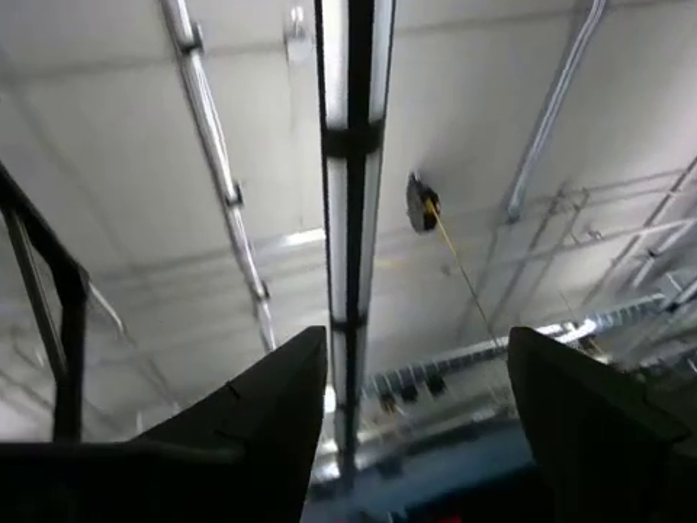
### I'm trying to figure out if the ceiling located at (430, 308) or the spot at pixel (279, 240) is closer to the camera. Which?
The spot at pixel (279, 240)

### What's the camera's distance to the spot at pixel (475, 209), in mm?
3257 mm

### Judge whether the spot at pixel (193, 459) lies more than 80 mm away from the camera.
No

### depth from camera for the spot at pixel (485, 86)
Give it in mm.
2478 mm

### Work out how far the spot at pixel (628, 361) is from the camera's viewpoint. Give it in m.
5.116 m

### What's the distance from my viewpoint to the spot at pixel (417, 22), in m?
2.112 m

